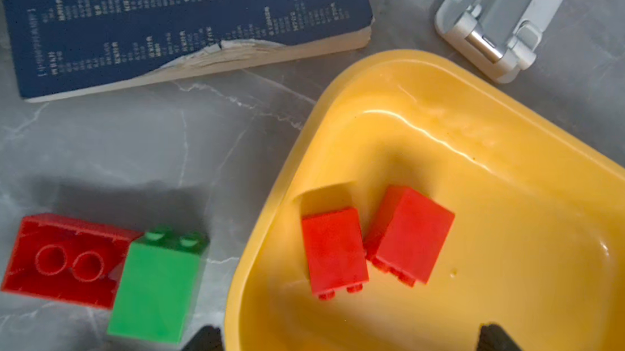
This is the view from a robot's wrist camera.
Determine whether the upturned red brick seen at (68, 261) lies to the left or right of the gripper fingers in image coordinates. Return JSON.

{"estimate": "left"}

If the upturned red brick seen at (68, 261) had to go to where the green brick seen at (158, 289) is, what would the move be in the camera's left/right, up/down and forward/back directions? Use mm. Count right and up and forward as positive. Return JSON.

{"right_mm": 43, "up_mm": -11, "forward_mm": -2}

